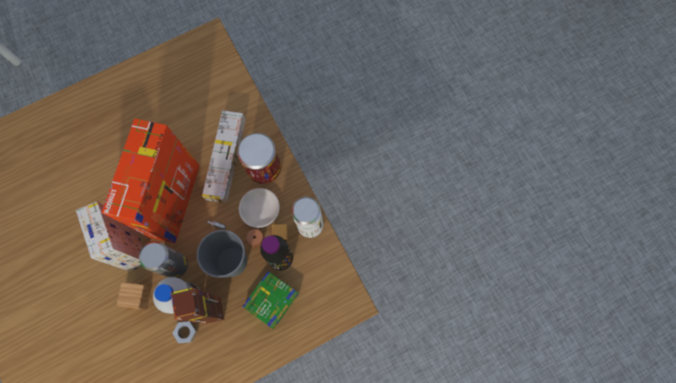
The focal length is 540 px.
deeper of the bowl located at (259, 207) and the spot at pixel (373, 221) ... spot at pixel (373, 221)
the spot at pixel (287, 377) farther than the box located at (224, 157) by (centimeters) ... 49.3
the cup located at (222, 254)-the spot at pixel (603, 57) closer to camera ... cup located at (222, 254)
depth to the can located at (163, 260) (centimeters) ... 95.9
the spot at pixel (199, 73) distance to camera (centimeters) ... 120.8
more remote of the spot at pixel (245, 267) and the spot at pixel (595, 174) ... spot at pixel (595, 174)
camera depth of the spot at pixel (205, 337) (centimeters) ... 105.2
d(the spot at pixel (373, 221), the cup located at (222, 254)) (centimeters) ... 73.3
